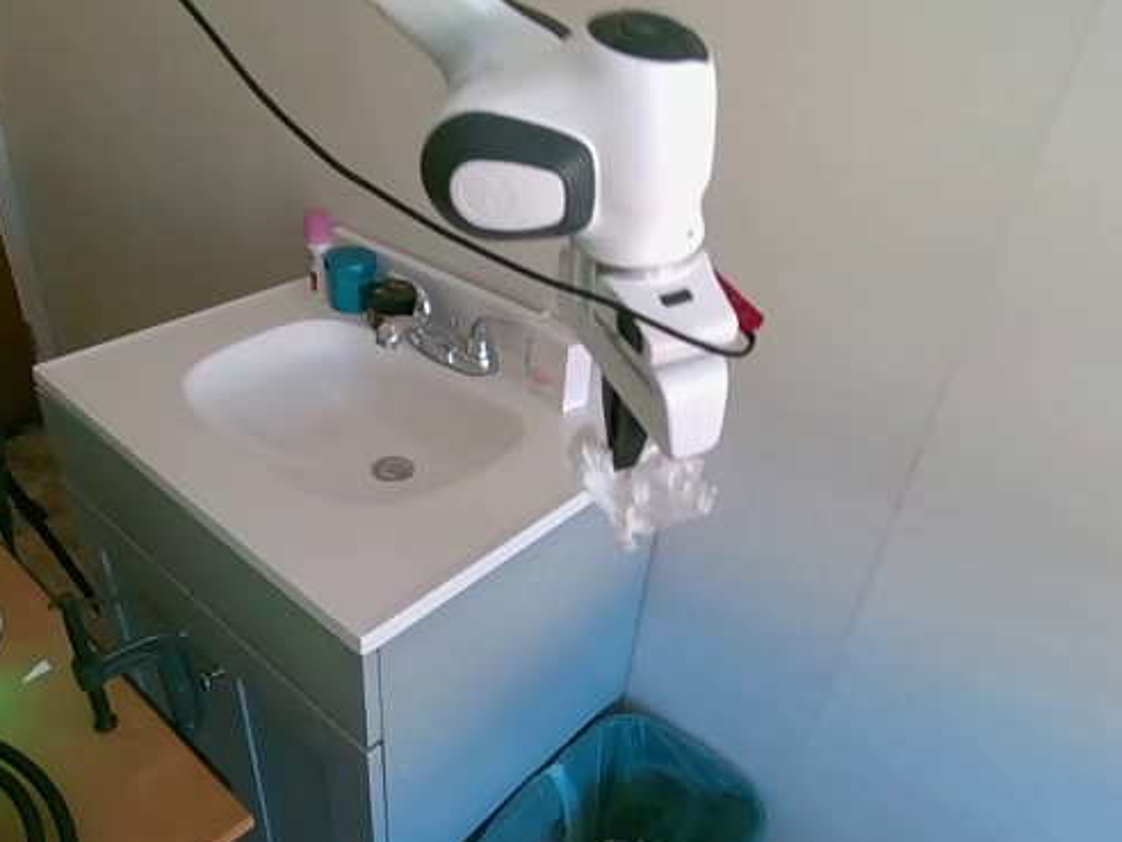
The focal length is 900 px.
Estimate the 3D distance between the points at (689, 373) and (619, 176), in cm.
13.3
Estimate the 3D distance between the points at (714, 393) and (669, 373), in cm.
3.7
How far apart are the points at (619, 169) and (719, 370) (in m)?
0.146
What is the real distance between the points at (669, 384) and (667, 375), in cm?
0.6
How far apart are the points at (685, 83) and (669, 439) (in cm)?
22.2
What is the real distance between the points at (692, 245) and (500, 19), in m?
0.203
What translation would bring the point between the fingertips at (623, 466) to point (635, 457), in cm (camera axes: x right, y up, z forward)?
0.7, 0.7, -1.8
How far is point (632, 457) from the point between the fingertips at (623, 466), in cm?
2.1
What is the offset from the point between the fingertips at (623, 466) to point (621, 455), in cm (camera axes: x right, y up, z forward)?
-0.6, 0.9, -2.8
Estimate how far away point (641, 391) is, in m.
0.635
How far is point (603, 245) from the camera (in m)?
0.580
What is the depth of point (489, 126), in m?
0.532
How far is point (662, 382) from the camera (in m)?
0.583
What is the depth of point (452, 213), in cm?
57.2
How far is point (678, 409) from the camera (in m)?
0.592
